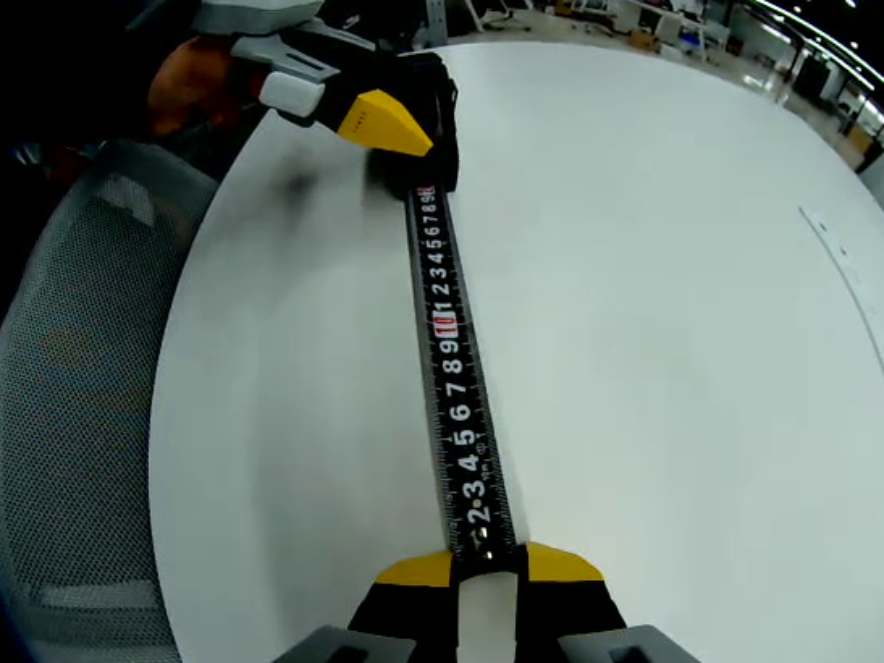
Question: What's the grasp width for the tape measure located at (480, 532)?
[A] 38 mm [B] 21 mm
Answer: B

Question: The tape measure located at (480, 532) — depth?
[A] 107 mm [B] 50 mm
Answer: A

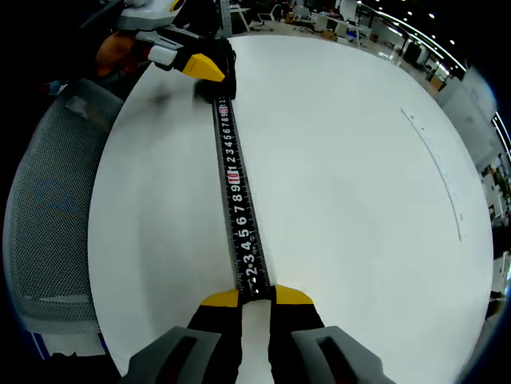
Question: The tape measure located at (247, 255) — depth?
[A] 58 mm [B] 15 mm [C] 30 mm [D] 113 mm
Answer: D

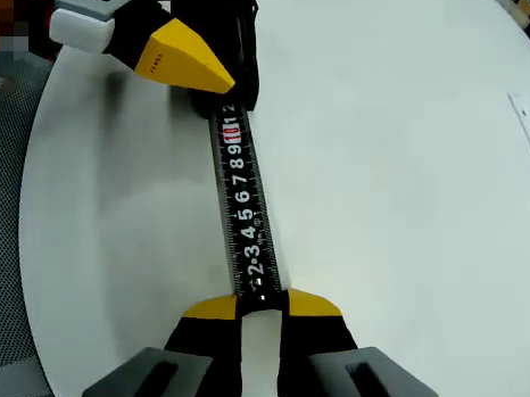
Question: The tape measure located at (251, 255) — depth?
[A] 113 mm [B] 69 mm
Answer: A

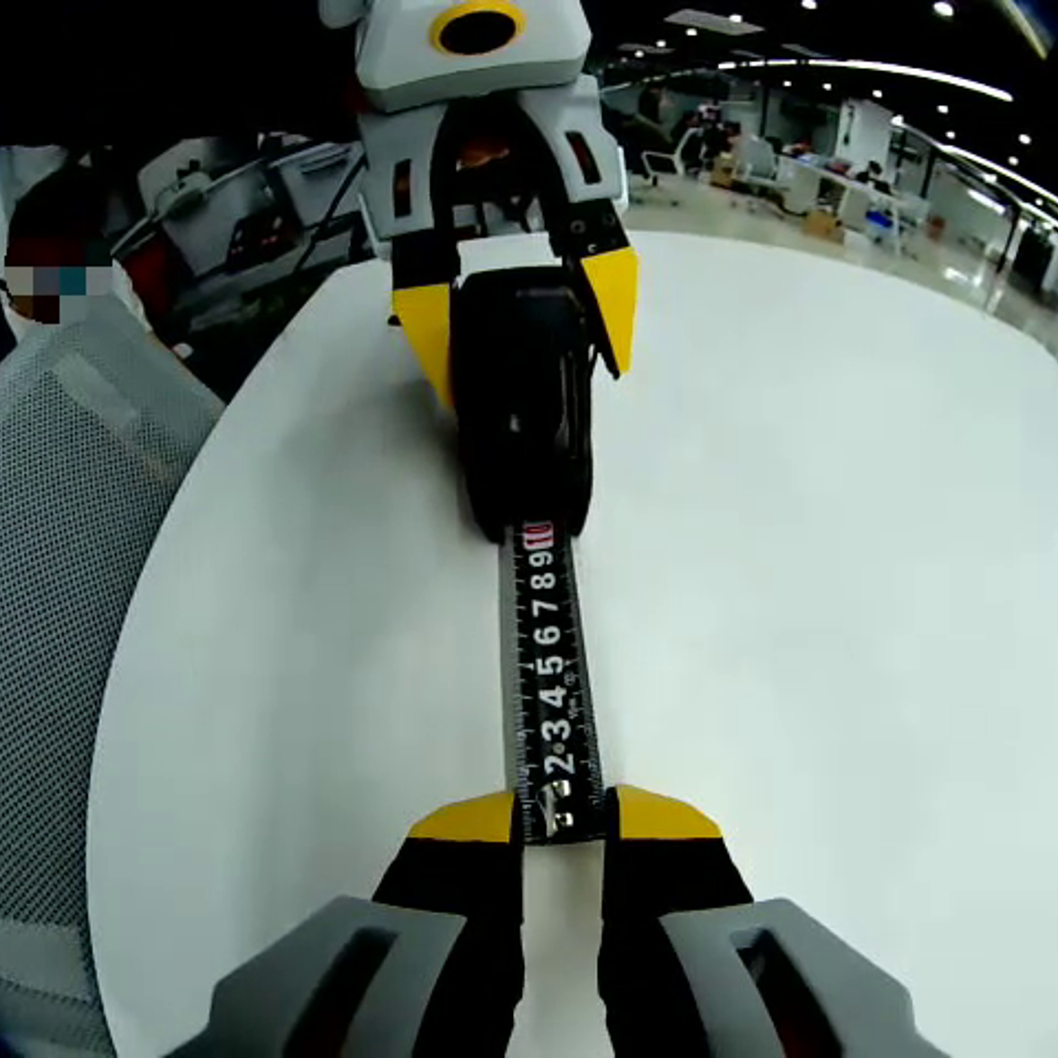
Question: The tape measure located at (558, 783) — depth?
[A] 227 mm [B] 113 mm
Answer: B

